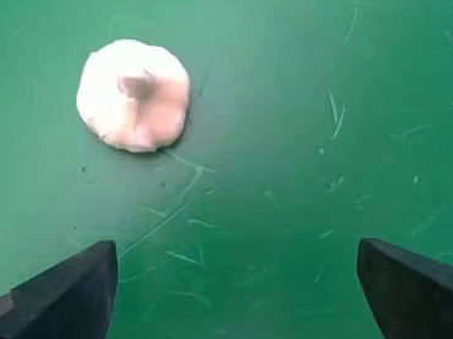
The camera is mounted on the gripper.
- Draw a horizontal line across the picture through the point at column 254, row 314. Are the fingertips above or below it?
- above
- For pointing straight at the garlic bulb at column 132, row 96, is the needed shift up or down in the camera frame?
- up
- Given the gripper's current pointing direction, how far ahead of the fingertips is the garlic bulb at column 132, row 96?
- 2.8 cm
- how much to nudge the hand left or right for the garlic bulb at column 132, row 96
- left by 3.0 cm
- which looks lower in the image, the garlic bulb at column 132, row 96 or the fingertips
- the fingertips
